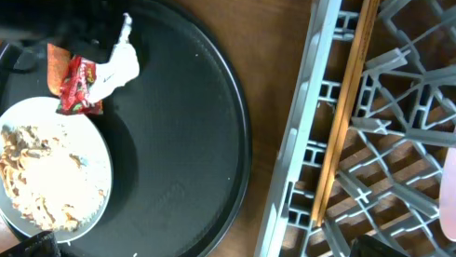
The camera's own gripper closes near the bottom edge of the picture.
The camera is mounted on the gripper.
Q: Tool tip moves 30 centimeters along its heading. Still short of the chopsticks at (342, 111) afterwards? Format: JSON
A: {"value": false}
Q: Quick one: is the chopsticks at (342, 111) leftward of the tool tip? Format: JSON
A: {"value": false}
